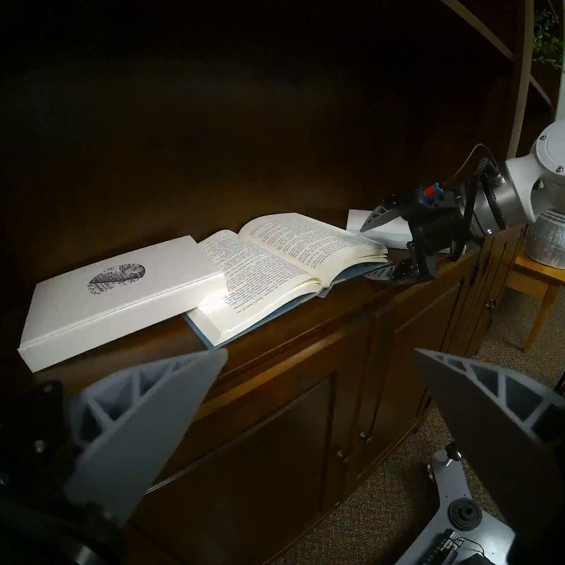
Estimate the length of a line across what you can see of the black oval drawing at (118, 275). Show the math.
Actual size ~ 7.4 cm
Endpoints: (87, 286), (144, 267)
Apparent size = sqrt((144 - 87)**2 + (286 - 267)**2) = 60 px
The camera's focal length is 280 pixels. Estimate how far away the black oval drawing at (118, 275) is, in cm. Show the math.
Depth = focal length * actual size / apparent size = 280 * 7.4 / 60 = 34.5 cm
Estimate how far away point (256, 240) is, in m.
0.492
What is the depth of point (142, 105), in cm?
35.0
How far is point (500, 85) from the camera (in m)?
0.501
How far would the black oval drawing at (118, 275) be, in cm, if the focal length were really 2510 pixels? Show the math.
Depth = focal length * actual size / apparent size = 2510 * 7.4 / 60 = 309.6 cm
